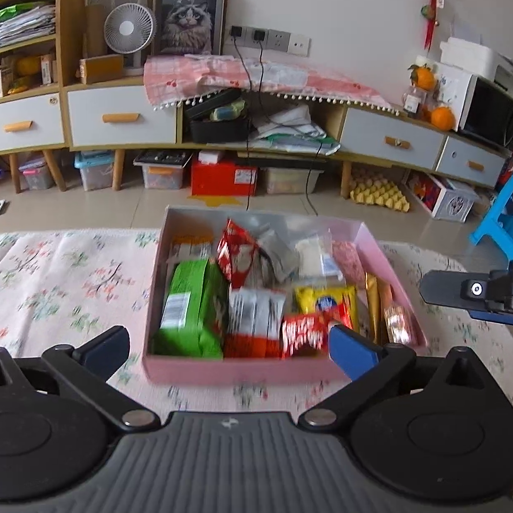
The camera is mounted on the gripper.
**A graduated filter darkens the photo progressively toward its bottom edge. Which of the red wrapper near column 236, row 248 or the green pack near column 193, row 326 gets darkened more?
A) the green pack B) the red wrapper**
A) the green pack

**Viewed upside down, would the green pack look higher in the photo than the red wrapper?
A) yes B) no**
A) yes

